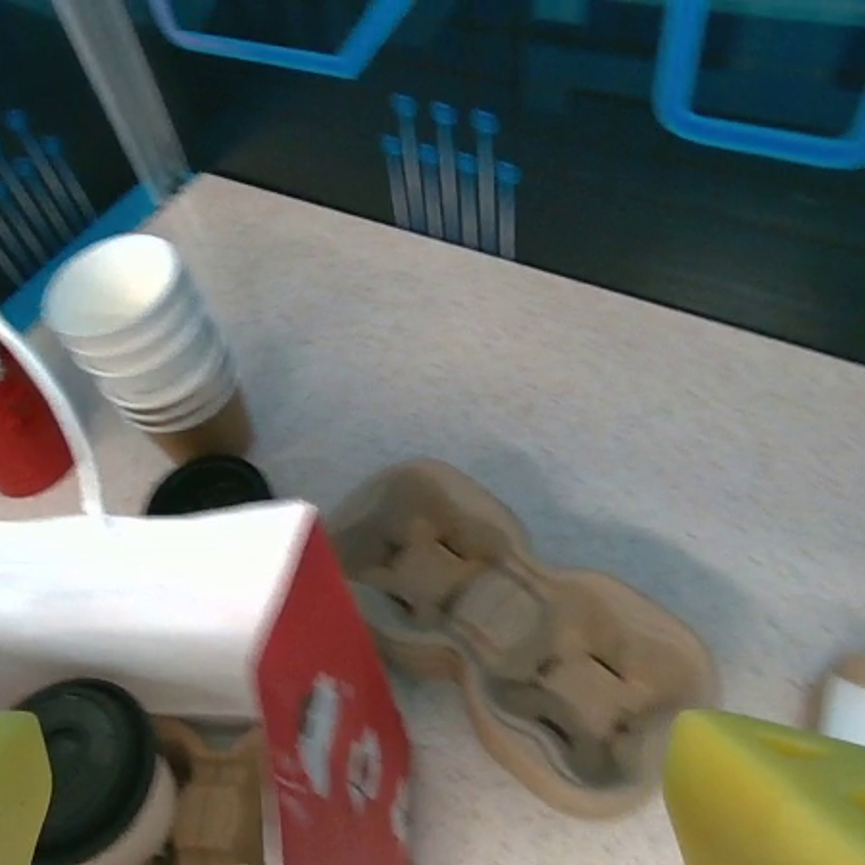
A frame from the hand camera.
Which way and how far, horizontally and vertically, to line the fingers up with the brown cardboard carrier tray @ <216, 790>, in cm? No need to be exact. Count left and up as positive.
(7, -26)
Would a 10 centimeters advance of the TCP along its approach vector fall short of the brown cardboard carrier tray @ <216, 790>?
Yes.
